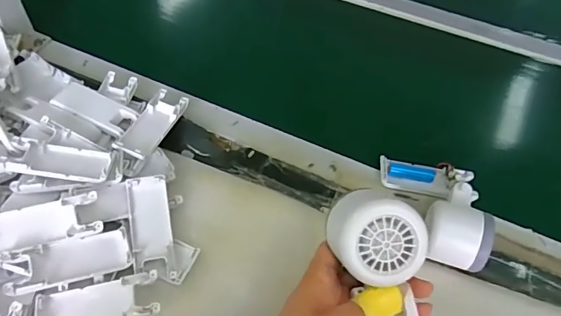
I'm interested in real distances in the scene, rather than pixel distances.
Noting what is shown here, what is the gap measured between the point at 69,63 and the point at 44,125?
0.492ft

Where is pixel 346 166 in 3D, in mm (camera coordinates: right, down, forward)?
(76, 9, 517)

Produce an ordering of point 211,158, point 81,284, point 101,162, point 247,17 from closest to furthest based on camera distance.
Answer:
1. point 81,284
2. point 101,162
3. point 211,158
4. point 247,17

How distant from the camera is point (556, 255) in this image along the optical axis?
46.7 centimetres

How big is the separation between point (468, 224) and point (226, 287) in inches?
9.10

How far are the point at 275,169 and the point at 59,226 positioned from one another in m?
0.231

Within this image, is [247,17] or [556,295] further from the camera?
[247,17]

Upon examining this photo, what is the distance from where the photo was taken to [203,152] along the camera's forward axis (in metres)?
0.517

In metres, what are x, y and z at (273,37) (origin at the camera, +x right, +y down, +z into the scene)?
(-0.014, -0.233, 0.862)

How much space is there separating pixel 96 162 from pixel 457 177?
392 mm

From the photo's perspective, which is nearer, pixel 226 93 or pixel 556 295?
pixel 556 295

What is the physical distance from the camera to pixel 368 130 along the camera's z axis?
2.876 feet

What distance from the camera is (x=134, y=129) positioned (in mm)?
488

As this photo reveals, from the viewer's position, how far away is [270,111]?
89.2 centimetres

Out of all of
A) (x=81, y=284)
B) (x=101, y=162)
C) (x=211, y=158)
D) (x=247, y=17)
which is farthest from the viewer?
(x=247, y=17)

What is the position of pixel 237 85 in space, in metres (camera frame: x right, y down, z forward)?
(-0.084, -0.142, 0.872)

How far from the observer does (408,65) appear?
84.1 cm

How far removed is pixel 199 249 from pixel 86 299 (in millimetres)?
108

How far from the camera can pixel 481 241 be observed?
0.416 m

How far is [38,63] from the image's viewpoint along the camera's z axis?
1.787 ft

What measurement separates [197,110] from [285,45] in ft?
1.248

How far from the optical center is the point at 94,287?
1.272 feet

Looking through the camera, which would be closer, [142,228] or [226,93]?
[142,228]
